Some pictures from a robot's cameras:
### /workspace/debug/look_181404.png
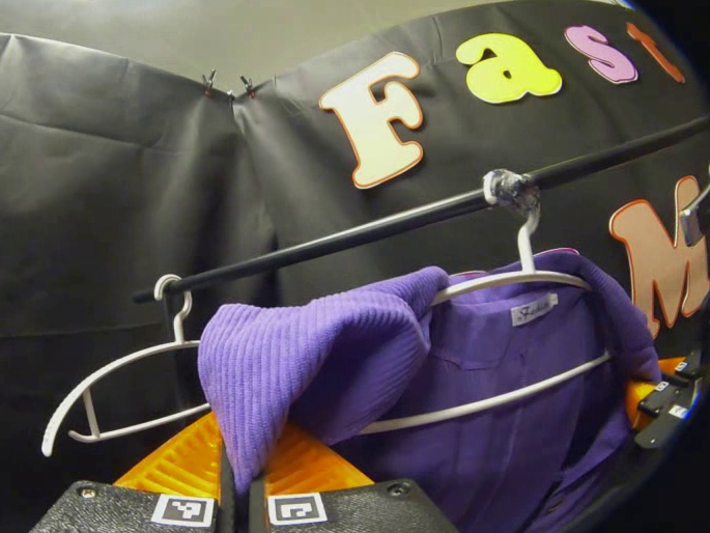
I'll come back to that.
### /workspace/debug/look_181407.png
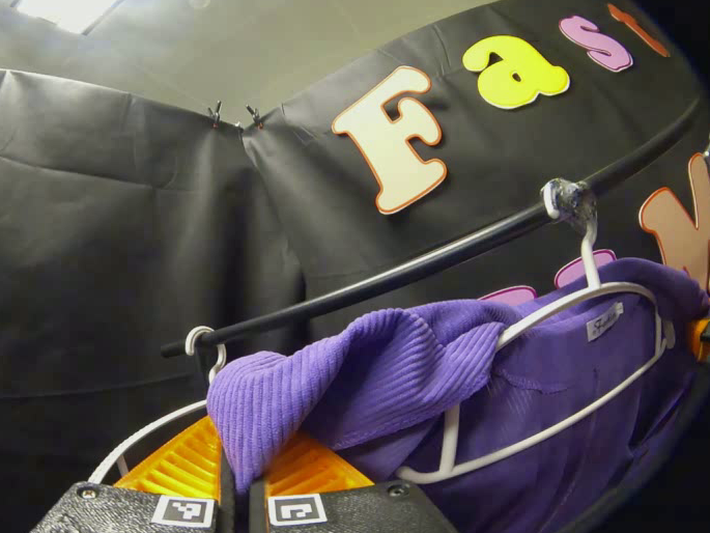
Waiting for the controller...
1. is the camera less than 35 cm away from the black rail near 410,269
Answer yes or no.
Yes
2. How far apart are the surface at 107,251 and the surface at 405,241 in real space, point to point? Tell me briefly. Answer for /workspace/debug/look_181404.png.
Approximately 53 cm.
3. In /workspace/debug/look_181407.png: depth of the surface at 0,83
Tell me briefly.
About 23 cm from the camera.
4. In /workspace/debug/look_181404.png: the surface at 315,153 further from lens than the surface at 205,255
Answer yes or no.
Yes
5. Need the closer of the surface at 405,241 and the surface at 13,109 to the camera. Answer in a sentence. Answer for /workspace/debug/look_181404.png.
That would be the surface at 13,109.
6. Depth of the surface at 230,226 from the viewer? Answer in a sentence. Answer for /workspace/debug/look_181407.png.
The camera is 63 cm from the surface at 230,226.
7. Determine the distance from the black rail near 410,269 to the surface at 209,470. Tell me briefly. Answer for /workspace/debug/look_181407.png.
Around 20 cm.
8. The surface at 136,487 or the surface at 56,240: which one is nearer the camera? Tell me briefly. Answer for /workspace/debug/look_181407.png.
Going with the surface at 136,487.
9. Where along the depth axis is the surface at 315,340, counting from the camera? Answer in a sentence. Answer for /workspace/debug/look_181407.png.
I'd estimate 70 cm.
